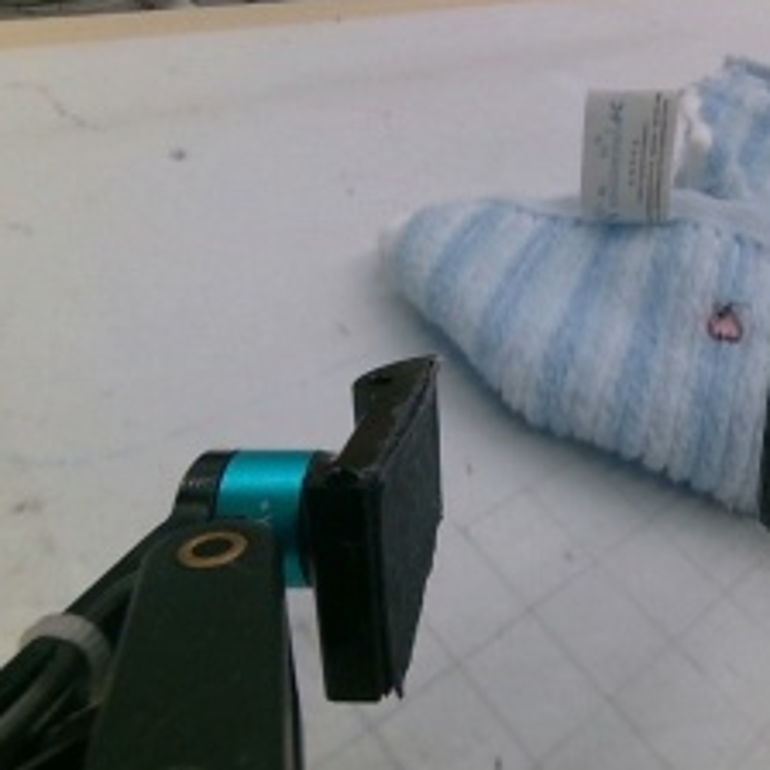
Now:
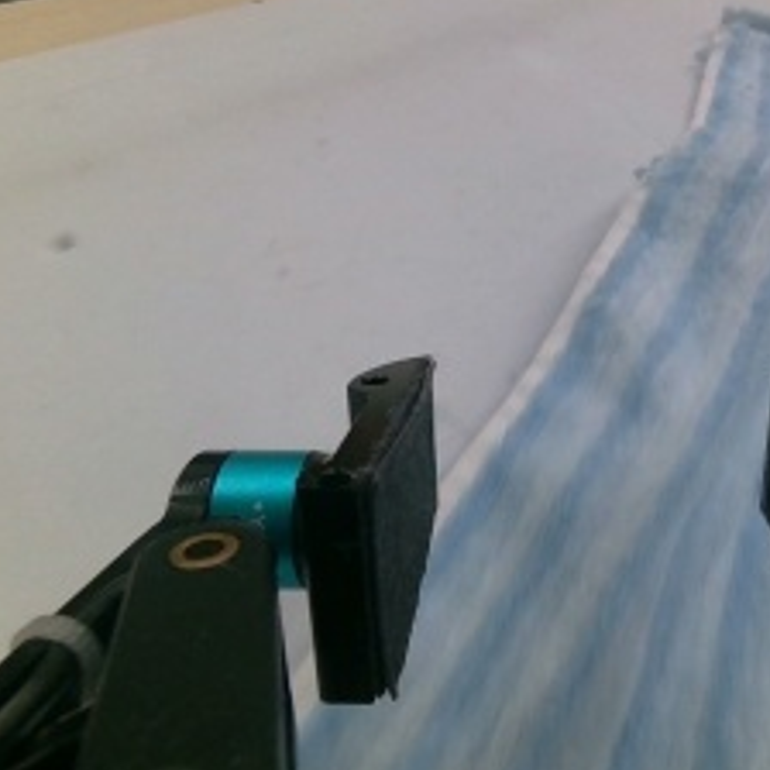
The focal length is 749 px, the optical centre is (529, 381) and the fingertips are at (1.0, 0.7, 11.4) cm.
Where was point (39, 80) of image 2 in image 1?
[164, 53]
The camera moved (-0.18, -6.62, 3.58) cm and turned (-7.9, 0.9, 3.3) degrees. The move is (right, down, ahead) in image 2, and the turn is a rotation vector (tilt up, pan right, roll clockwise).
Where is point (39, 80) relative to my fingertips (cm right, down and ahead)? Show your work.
In image 1: (164, 53)
Lens distortion: small
Without the rotation = (164, 53) rotated by (7.9, -0.9, -3.3) degrees = (99, -58)
Disparity in y = -58 − 80 = -138 px
Pixels from centre = -58 − 381 = -439 px
Depth = (focal length × move down − pixels from centre × move ahead) / disparity = (749 × (-6.62) − (-439) × 3.58) / (-138) = (-4958.38 − (-1571.62)) / (-138) = -3386.76 / (-138) = 24.5 cm
Right of the camera ≈ -16.2 cm
Down from the camera ≈ -10.0 cm
From the fingertips = (right, down, depth) − fingertips = (-16.2, -10.0, 24.5) − (1.0, 0.7, 11.4) = (-17.2, -10.7, 13.1) cm
If I closed now, would that point be between the fingertips? no
